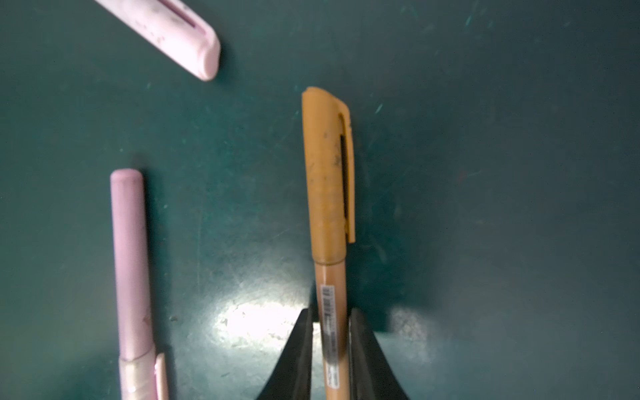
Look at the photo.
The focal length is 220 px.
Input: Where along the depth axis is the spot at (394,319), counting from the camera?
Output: 9.5 centimetres.
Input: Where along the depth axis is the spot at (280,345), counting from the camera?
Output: 10.5 centimetres.
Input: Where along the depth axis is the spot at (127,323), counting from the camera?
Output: 10.1 centimetres.
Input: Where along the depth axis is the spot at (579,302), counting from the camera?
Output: 8.5 centimetres.
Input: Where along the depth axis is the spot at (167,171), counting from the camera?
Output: 10.0 centimetres.
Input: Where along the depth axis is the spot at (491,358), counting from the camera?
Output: 9.2 centimetres.
